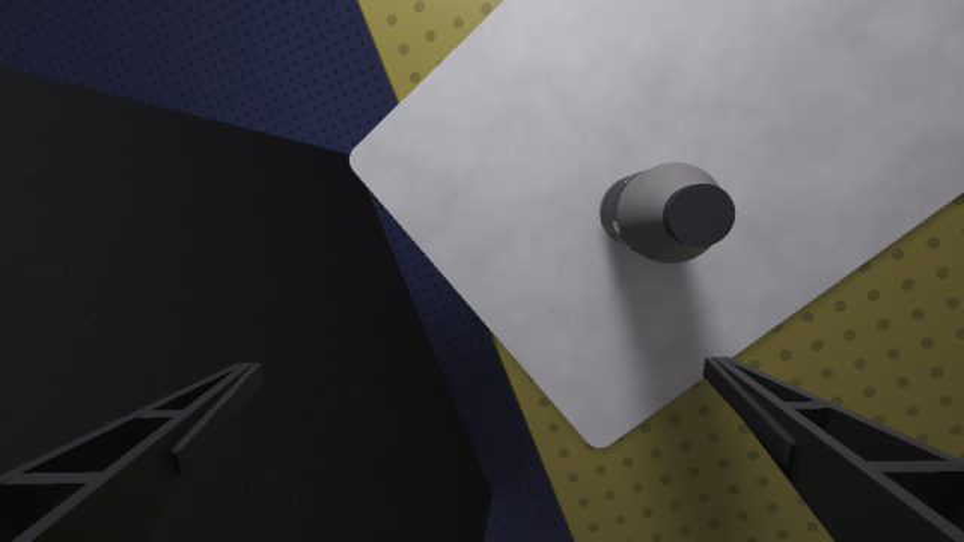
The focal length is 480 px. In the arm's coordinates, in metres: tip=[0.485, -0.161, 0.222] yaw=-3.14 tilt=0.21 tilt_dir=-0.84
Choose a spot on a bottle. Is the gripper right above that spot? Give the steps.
Bottle: pixel (681, 214)
Going straight down, the gripper lands at: (531, 250)
Offset right in the picture: about 0.077 m
Offset up in the picture: about 0.034 m
Picture right, in the arm's axes = (cos(yaw), sin(yaw)) = (cos(-3.14), sin(-3.14)) = (-1.000, -0.002)
Picture up, in the arm's axes = (-sin(yaw), cos(yaw)) = (0.002, -1.000)
Move = offset right * picture right + offset up * picture up = 0.077 * (-1.000, -0.002) + 0.034 * (0.002, -1.000) = (-0.077, -0.034) m
Goal = tip + move = (0.485, -0.161) + (-0.077, -0.034) = (0.408, -0.195) m
Length of the move = sqrt((-0.077)^2 + (-0.034)^2) = 0.084 m
Lined up (within 0.02 m)? 0.084 >= 0.02, so no
